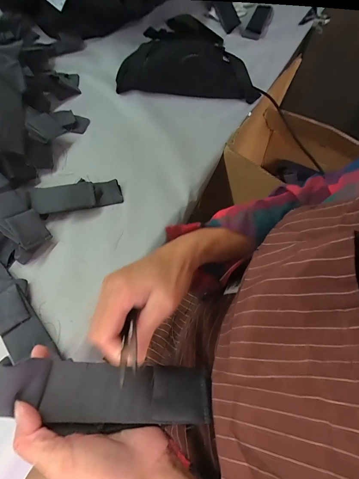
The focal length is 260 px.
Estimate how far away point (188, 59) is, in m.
0.493
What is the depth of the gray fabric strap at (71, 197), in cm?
43.4
